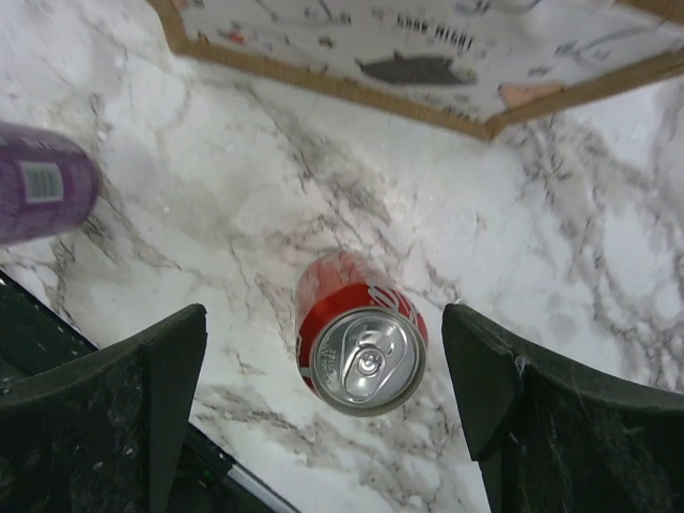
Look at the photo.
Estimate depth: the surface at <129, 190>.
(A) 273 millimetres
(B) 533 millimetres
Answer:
A
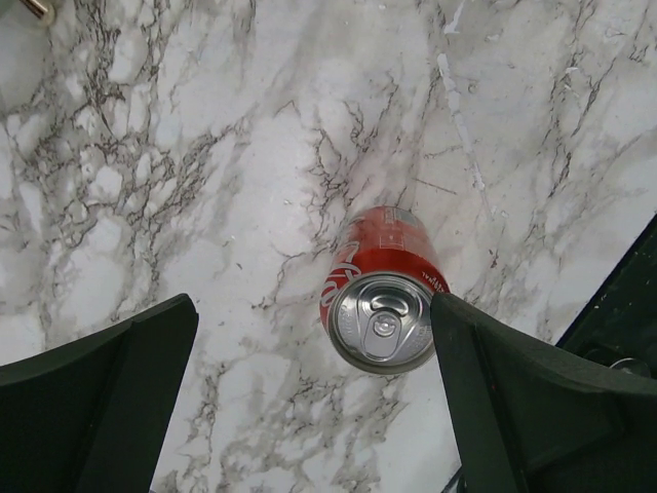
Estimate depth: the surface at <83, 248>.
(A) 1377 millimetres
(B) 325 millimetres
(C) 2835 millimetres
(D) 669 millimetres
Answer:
B
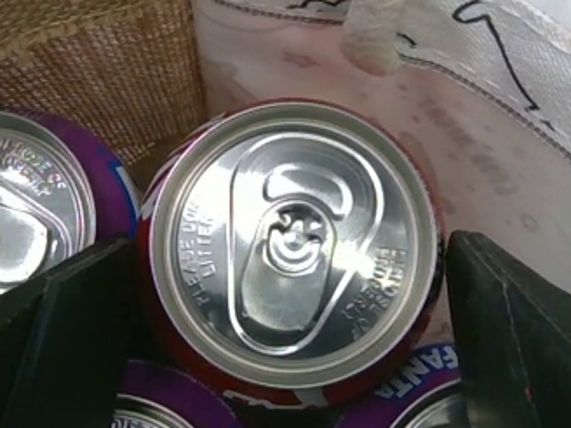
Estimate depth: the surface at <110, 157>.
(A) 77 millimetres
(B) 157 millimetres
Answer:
B
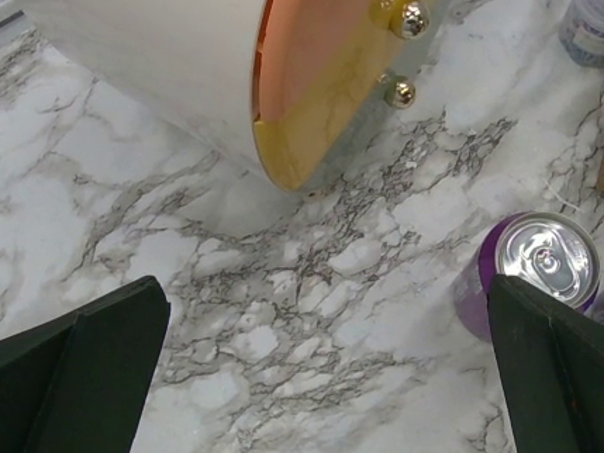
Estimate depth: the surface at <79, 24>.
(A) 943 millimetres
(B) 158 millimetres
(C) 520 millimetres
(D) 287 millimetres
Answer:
D
